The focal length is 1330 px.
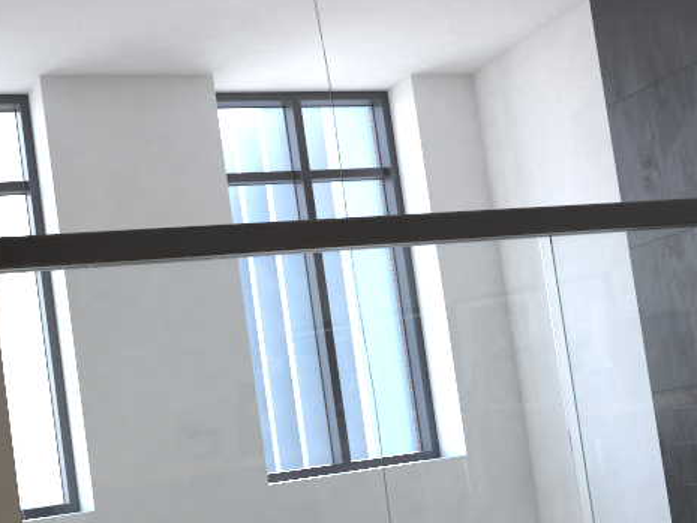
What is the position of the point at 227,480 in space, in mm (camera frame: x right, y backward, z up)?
(-196, -2136, -354)

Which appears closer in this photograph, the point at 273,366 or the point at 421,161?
the point at 273,366

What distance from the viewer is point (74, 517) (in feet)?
6.65

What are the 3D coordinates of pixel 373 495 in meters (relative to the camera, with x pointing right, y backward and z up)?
(0.04, -2.23, -0.40)

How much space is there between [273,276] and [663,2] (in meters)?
4.58

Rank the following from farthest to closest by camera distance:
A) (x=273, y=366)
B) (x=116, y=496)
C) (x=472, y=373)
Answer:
(x=472, y=373) → (x=273, y=366) → (x=116, y=496)

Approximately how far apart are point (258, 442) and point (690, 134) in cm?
448

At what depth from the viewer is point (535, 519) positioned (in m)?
2.35

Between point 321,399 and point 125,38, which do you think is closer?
point 321,399

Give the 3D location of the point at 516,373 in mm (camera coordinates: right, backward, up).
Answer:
(304, -2390, -204)

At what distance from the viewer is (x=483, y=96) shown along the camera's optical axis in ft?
27.9

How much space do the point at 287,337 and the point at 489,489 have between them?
46 cm

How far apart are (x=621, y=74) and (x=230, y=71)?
2.37 meters

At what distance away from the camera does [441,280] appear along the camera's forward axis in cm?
236

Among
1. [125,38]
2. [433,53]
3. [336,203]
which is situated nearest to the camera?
[125,38]

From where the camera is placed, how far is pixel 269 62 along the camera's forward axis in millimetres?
7775

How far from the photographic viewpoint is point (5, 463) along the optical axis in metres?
1.91

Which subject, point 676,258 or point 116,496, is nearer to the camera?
point 116,496

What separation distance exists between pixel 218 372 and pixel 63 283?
0.28 meters

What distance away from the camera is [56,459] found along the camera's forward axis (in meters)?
2.03

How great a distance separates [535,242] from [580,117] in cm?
523

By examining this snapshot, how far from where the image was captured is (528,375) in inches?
94.5

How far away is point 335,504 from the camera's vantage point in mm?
2203
